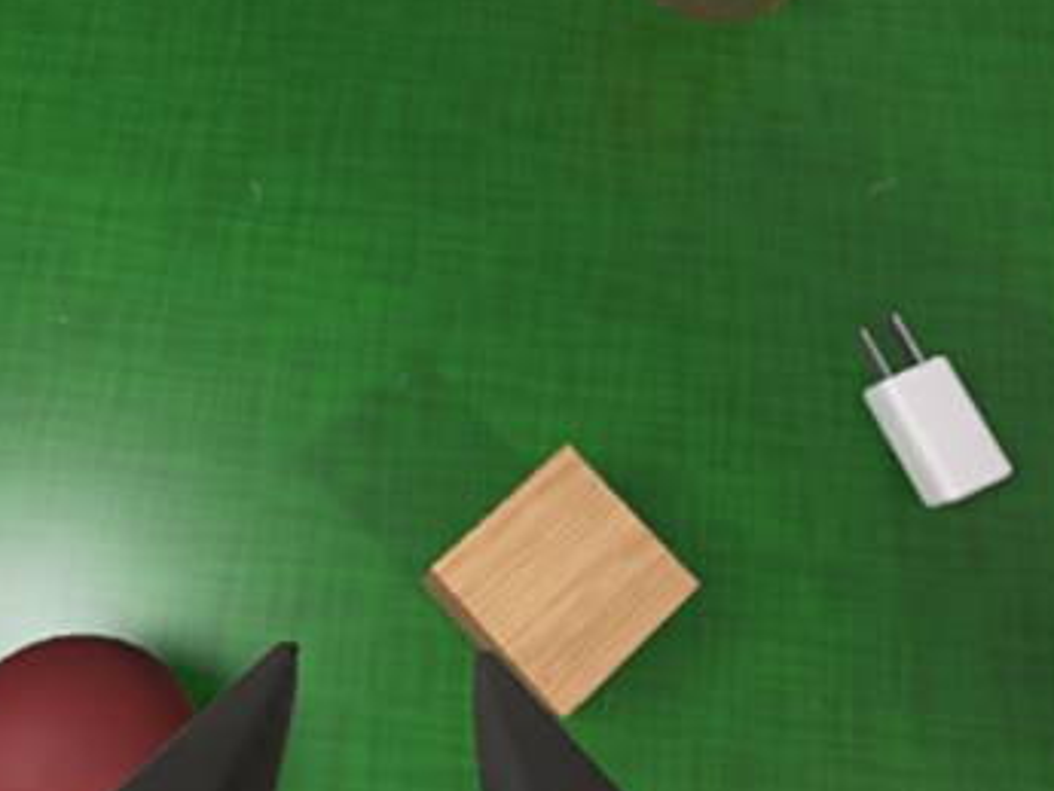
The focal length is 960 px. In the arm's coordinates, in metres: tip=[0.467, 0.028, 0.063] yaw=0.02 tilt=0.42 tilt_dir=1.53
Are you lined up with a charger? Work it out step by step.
Charger: at (930, 422)
Where the gripper would land: (372, 659)
Gap right in the image ≈ 0.173 m
Gap up in the image ≈ 0.080 m
Image right, in the arm's axes = (cos(yaw), sin(yaw)) = (cos(0.02), sin(0.02)) = (1.000, 0.020)
Image up, in the arm's axes = (-sin(yaw), cos(yaw)) = (-0.020, 1.000)
Move = gap right × image right + gap up × image up = 0.173 × (1.000, 0.020) + 0.080 × (-0.020, 1.000) = (0.171, 0.083) m
Goal = tip + move = (0.467, 0.028) + (0.171, 0.083) = (0.638, 0.111) m
Length of the move = √(0.171² + 0.083²) = 0.190 m
Lined up (within 0.02 m)? 0.190 ≥ 0.02, so no
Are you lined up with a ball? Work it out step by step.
Ball: at (47, 749)
Where the gripper would land: (372, 659)
Gap right in the image ≈ -0.074 m
Gap up in the image ≈ -0.023 m
Image right, in the arm's axes = (cos(yaw), sin(yaw)) = (cos(0.02), sin(0.02)) = (1.000, 0.020)
Image up, in the arm's axes = (-sin(yaw), cos(yaw)) = (-0.020, 1.000)
Move = gap right × image right + gap up × image up = -0.074 × (1.000, 0.020) + (-0.023) × (-0.020, 1.000) = (-0.074, -0.024) m
Goal = tip + move = (0.467, 0.028) + (-0.074, -0.024) = (0.393, 0.004) m
Length of the move = √((-0.074)² + (-0.024)²) = 0.078 m
Lined up (within 0.02 m)? 0.078 ≥ 0.02, so no
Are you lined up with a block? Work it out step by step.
Block: at (560, 581)
Where the gripper would land: (372, 659)
Gap right in the image ≈ 0.047 m
Gap up in the image ≈ 0.022 m
Image right, in the arm's axes = (cos(yaw), sin(yaw)) = (cos(0.02), sin(0.02)) = (1.000, 0.020)
Image up, in the arm's axes = (-sin(yaw), cos(yaw)) = (-0.020, 1.000)
Move = gap right × image right + gap up × image up = 0.047 × (1.000, 0.020) + 0.022 × (-0.020, 1.000) = (0.047, 0.023) m
Goal = tip + move = (0.467, 0.028) + (0.047, 0.023) = (0.514, 0.051) m
Length of the move = √(0.047² + 0.023²) = 0.052 m
Lined up (within 0.02 m)? 0.052 ≥ 0.02, so no
